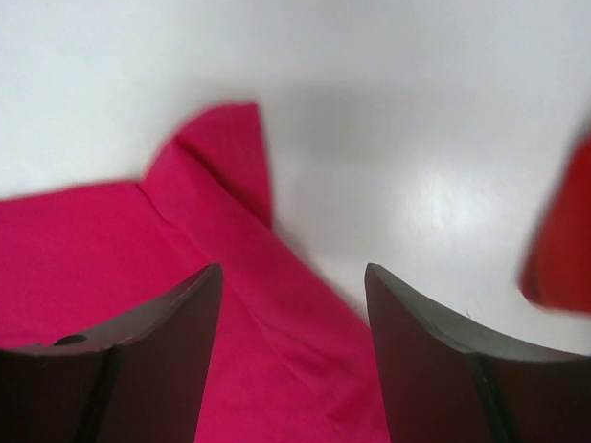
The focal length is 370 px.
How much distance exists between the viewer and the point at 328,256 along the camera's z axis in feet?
0.80

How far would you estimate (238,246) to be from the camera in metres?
0.24

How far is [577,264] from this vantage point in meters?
0.21

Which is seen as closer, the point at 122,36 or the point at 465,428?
the point at 465,428

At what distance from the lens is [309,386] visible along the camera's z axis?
268 millimetres

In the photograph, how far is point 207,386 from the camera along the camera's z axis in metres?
0.28

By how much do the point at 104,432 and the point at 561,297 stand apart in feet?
0.79

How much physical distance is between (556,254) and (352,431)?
0.18m

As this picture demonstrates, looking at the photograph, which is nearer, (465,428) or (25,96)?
(465,428)

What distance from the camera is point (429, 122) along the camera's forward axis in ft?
0.71

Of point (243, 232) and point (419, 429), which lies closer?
point (419, 429)

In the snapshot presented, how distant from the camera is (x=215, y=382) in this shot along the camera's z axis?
282 millimetres

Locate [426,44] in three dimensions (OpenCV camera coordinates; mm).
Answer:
(72, -98, 207)

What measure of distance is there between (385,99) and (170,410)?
7.55 inches

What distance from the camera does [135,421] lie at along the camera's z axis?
0.07 metres

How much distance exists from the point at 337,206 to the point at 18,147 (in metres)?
0.23

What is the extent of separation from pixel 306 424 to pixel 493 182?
0.22m

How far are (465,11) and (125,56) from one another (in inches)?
7.97

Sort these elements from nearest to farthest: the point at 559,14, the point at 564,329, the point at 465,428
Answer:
the point at 465,428 → the point at 559,14 → the point at 564,329

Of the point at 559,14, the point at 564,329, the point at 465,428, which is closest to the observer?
the point at 465,428

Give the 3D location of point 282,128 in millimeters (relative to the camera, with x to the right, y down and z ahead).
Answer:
(-8, -57, 231)

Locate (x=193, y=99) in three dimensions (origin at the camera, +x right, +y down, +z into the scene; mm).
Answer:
(-64, -77, 236)

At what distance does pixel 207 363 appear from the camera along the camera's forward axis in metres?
0.12
